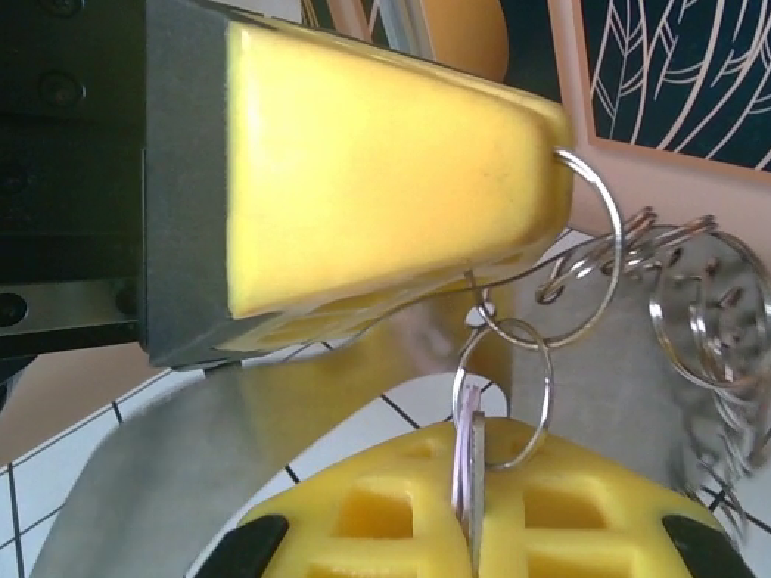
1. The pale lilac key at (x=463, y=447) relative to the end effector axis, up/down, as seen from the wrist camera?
Shift 0.6in up to line up.
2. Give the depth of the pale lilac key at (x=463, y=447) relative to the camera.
Around 2.9in.
